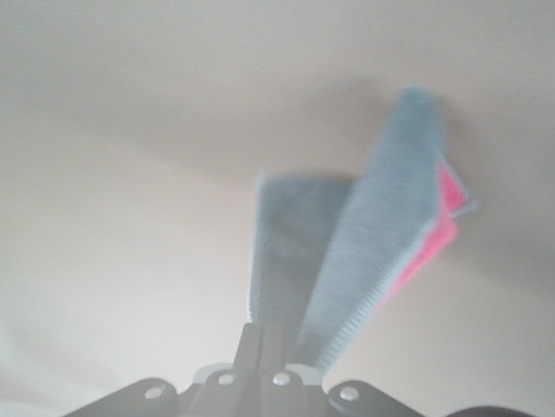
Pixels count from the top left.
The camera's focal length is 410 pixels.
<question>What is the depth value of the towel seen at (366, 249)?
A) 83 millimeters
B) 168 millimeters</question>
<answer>B</answer>
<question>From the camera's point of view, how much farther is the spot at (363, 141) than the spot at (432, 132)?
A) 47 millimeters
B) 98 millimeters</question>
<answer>A</answer>
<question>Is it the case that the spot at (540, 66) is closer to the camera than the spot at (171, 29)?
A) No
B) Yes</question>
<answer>B</answer>
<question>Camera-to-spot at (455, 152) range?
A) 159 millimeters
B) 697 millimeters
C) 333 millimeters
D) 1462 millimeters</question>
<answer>C</answer>
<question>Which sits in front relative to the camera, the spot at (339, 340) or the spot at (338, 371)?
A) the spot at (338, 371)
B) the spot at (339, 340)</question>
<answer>B</answer>
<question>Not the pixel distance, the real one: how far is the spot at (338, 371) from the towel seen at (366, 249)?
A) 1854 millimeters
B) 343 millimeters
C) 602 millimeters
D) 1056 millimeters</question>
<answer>B</answer>
